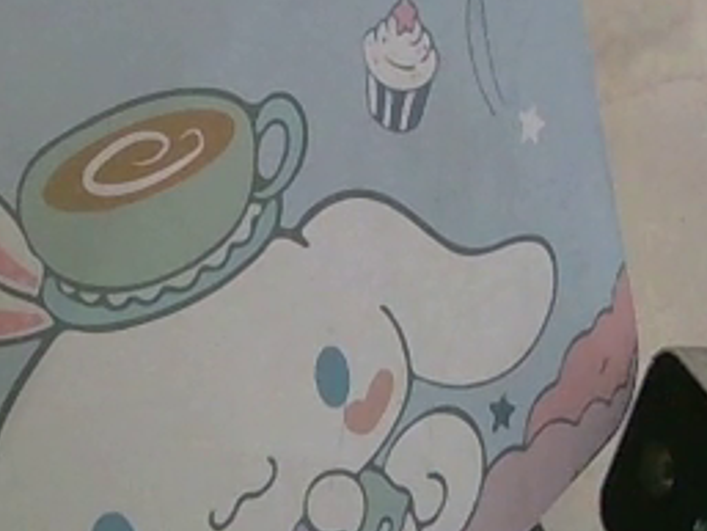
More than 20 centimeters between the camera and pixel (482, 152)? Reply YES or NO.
NO
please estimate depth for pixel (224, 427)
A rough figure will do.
Close to 12 centimeters.
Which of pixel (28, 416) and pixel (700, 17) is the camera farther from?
That's pixel (700, 17).
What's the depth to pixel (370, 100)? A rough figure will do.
I'd estimate 13 centimeters.
